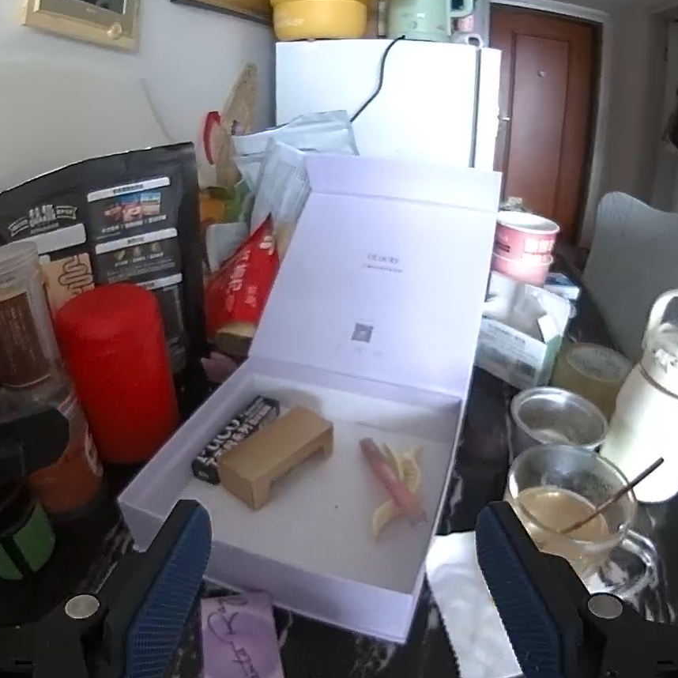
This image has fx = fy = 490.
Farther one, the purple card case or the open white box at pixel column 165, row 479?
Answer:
The open white box
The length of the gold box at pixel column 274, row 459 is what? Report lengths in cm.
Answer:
10.8 cm
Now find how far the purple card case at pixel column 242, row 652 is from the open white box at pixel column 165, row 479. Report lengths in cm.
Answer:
16.5 cm
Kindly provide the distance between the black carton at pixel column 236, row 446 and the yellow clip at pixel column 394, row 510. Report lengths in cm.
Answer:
14.3 cm
